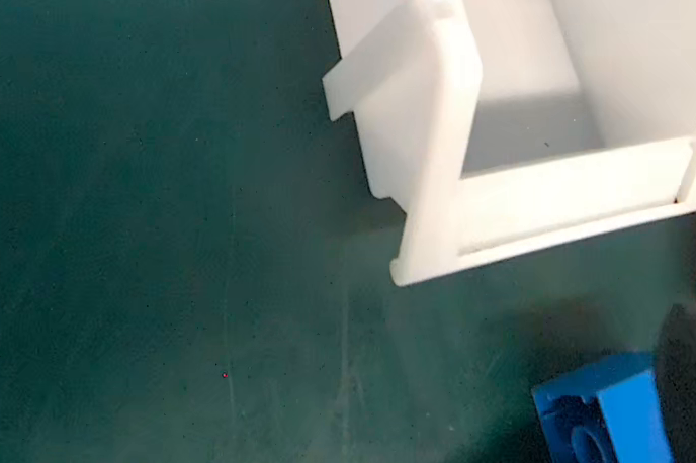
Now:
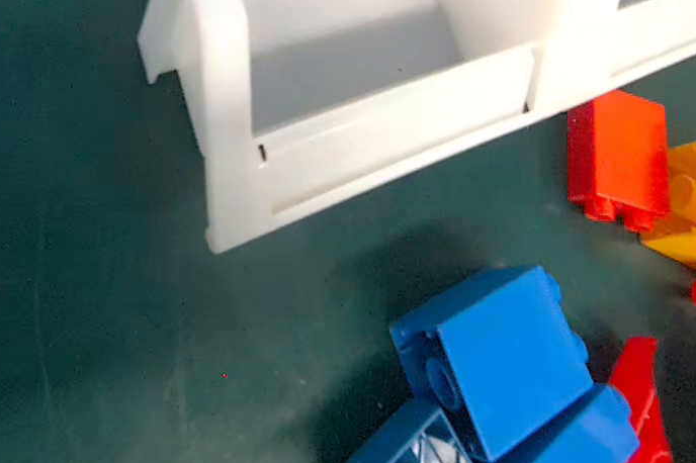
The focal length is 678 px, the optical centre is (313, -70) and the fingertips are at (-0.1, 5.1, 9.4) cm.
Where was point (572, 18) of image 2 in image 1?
out of view
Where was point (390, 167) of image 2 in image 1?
[554, 233]
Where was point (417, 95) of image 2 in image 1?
[588, 168]
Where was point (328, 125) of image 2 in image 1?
[512, 182]
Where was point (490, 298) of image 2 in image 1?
[637, 377]
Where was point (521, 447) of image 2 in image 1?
out of view
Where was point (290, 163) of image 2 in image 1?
[479, 211]
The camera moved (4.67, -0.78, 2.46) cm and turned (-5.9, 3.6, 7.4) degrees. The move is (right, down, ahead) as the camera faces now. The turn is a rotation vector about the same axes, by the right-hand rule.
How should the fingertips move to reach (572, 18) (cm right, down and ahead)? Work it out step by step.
Same point in image 1: out of view, so can't triangulate
Depth by eye: about 19.8 cm
Right of the camera: about 7.6 cm
Down from the camera: about 2.4 cm
From the fingertips = (right, down, depth) - fingertips = (7.6, 2.4, 19.8) - (-0.1, 5.1, 9.4) = (7.7, -2.7, 10.4) cm
Would the fingertips close on that exact spot? no
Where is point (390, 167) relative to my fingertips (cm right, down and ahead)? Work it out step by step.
Same point in image 1: (554, 233)
Lens distortion: small
With the camera's turn undone = (554, 233) rotated by (5.9, -3.6, -7.4) degrees = (530, 119)
Disparity in x = 530 - 390 = 140 px
Pixels from centre = 530 - 313 = 217 px
Depth = (focal length * move right - pixels from centre * move ahead) / disparity = (678 * 4.67 - 217 * 2.46) / 140 = (3166.26 - 533.82) / 140 = 2632.44 / 140 = 18.8 cm
Right of the camera: about 2.2 cm
Down from the camera: about 6.1 cm
From the fingertips = (right, down, depth) - fingertips = (2.2, 6.1, 18.8) - (-0.1, 5.1, 9.4) = (2.3, 1.0, 9.4) cm
Would the fingertips close on that exact spot? no
